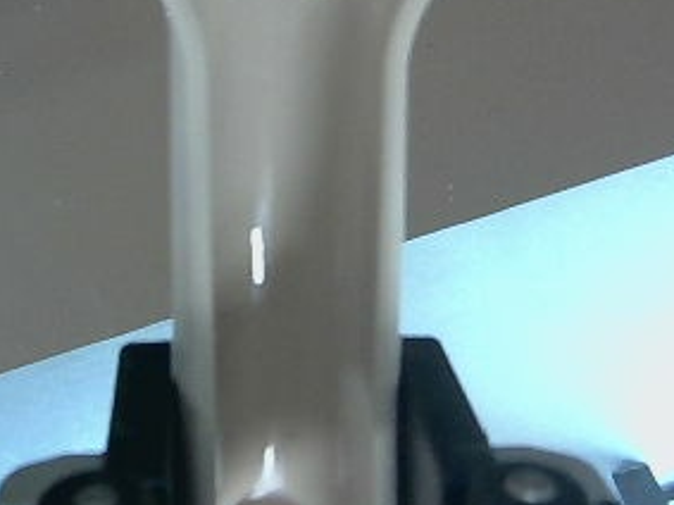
### What's the depth of the point at [129, 72] in this frame? In m, please. Just the number.
0.443

### What's the depth of the point at [437, 208] in this frame? In m, please. Just the number.
0.514

### What's the depth of the point at [460, 496] in this frame? In m, please. Just the number.
0.123

